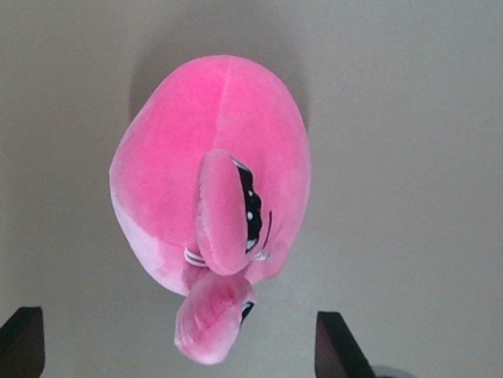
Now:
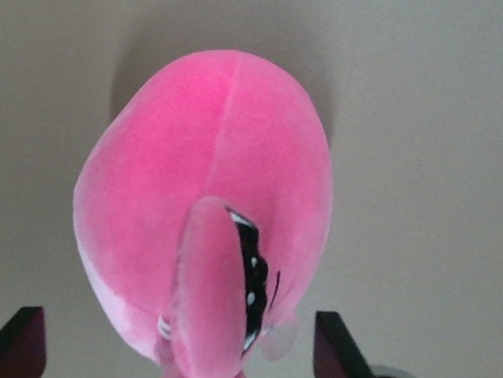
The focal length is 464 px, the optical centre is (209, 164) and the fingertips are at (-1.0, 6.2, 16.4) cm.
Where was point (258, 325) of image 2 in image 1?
[257, 237]
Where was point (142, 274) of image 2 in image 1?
[170, 218]
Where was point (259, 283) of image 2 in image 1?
[255, 207]
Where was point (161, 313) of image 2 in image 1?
[186, 244]
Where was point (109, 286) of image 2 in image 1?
[145, 232]
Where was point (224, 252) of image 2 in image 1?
[229, 179]
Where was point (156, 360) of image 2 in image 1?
[184, 287]
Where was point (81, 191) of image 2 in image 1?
[117, 167]
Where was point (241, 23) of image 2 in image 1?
[229, 35]
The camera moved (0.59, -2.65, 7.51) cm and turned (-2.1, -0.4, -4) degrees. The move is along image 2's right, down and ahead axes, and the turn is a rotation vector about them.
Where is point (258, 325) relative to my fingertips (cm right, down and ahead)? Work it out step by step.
Match in image 1: (257, 237)
Lens distortion: small
Corrected for the turn = (257, 237) rotated by (2.1, 0.4, 4) degrees = (255, 223)
Disparity in y = 223 - 325 = -102 px
Pixels from centre = 223 - 164 = 59 px
Depth = (focal length · move down - pixels from centre · move ahead) / disparity = (464 · (-2.65) - 59 · 7.51) / (-102) = (-1229.6 - 443.09) / (-102) = -1672.69 / (-102) = 16.4 cm
Right of the camera = (x - centre x) · depth / focal length = (258 - 209) · 16.4 / 464 = 1.7 cm
Down from the camera = (y - centre y) · depth / focal length = (325 - 164) · 16.4 / 464 = 5.7 cm
From the fingertips = (right, down, depth) - fingertips = (1.7, 5.7, 16.4) - (-1.0, 6.2, 16.4) = (2.7, -0.5, 0.0) cm
If I closed now, would that point be between the fingertips? maybe
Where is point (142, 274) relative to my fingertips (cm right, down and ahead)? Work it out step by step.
Match in image 1: (170, 218)
Lens distortion: small
Corrected for the turn = (170, 218) rotated by (2.1, 0.4, 4) degrees = (170, 198)
Disparity in y = 198 - 274 = -76 px
Pixels from centre = 198 - 164 = 34 px
Depth = (focal length · move down - pixels from centre · move ahead) / disparity = (464 · (-2.65) - 34 · 7.51) / (-76) = (-1229.6 - 255.34) / (-76) = -1484.94 / (-76) = 19.5 cm
Right of the camera = (x - centre x) · depth / focal length = (142 - 209) · 19.5 / 464 = -2.8 cm
Down from the camera = (y - centre y) · depth / focal length = (274 - 164) · 19.5 / 464 = 4.6 cm
From the fingertips = (right, down, depth) - fingertips = (-2.8, 4.6, 19.5) - (-1.0, 6.2, 16.4) = (-1.8, -1.6, 3.1) cm
If I closed now, would that point be between the fingertips? no
